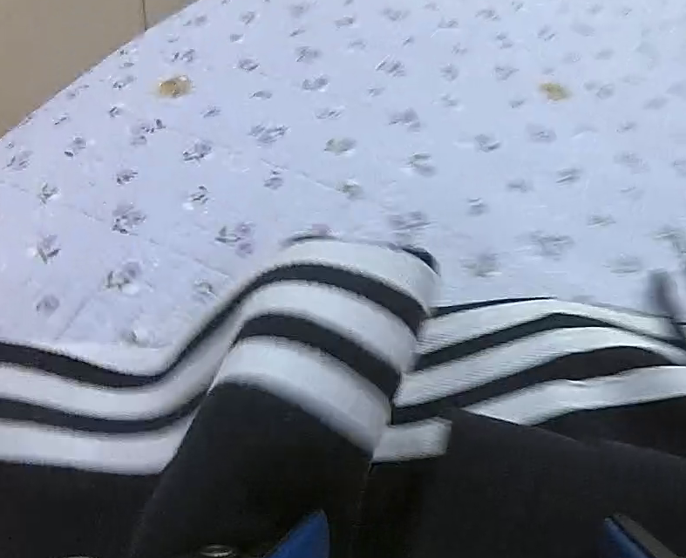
how far the lilac flowered quilt at column 379, row 80 from the surface at column 402, row 213
Report lengths in inches.
They're about 4.4 in apart.

how far the surface at column 135, row 205 from the surface at column 363, row 108
Report lengths in inches.
They're about 5.1 in apart.

how far the surface at column 597, row 317 from the surface at column 648, row 109
Report lengths in inches.
They're about 8.1 in apart.

how far the surface at column 38, row 61 from the surface at column 239, row 148
Report lengths in inches.
They're about 38.3 in apart.

Looking from the camera, how much further away is the lilac flowered quilt at column 379, row 80 than the surface at column 402, row 213, in inches?
Approximately 2.9 in.

